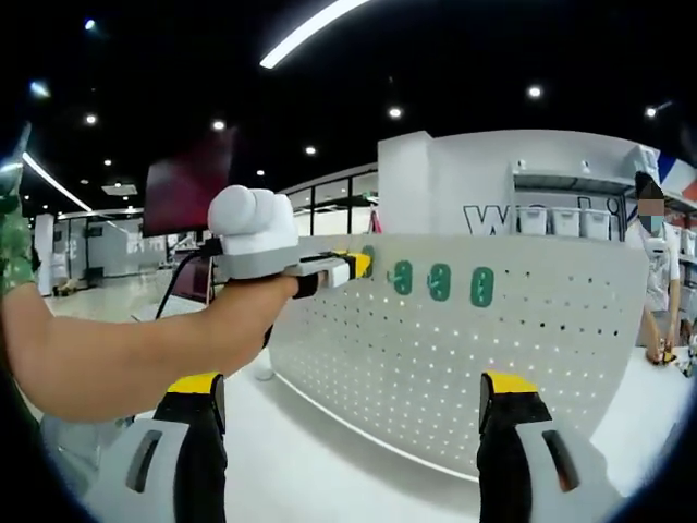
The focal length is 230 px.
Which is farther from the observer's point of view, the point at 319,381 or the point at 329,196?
the point at 329,196

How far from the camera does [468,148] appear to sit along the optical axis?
2244 mm

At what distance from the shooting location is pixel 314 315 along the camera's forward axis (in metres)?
0.424

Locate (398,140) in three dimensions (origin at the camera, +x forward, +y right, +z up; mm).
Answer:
(2591, 592, 1673)

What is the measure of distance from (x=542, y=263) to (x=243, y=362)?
0.296 meters

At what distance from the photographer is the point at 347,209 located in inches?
163.57

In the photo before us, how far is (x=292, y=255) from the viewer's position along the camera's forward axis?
0.630 feet

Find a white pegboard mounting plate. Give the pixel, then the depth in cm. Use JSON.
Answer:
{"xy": [436, 359], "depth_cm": 26.5}

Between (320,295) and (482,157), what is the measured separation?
8.926 ft

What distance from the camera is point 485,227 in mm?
2230

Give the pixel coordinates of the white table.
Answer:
(315, 467)

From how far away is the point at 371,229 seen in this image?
281.0 centimetres

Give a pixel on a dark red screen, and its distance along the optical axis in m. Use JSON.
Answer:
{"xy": [185, 185], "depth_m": 0.649}

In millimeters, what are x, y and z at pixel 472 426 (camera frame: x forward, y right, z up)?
(227, 162, -212)

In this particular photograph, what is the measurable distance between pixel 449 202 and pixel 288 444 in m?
2.754

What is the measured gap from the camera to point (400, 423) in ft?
1.005

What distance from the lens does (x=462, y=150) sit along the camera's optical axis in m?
2.304

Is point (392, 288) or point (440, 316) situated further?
point (392, 288)

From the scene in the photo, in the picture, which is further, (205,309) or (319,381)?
(319,381)

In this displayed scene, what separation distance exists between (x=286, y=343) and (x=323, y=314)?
172 millimetres
